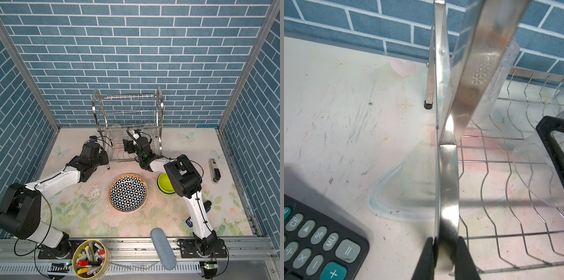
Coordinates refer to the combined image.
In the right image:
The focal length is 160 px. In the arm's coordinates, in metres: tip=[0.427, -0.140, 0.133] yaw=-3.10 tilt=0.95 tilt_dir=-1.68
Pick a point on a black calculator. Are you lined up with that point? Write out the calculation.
Black calculator: pixel (286, 233)
Spot straight below the gripper: (442, 244)
Gap right in the image ~ -0.143 m
Gap up in the image ~ 0.009 m
Image right, in the arm's axes = (cos(yaw), sin(yaw)) = (cos(-3.10), sin(-3.10)) = (-0.999, -0.042)
Image up, in the arm's axes = (-sin(yaw), cos(yaw)) = (0.042, -0.999)
Move = gap right * image right + gap up * image up = -0.143 * (-0.999, -0.042) + 0.009 * (0.042, -0.999) = (0.143, -0.003) m
Goal = tip + move = (0.427, -0.140) + (0.143, -0.003) = (0.570, -0.143) m
Distance to move = sqrt(0.143**2 + (-0.003)**2) = 0.143 m
Lined up (within 0.02 m)? 0.143 >= 0.02, so no
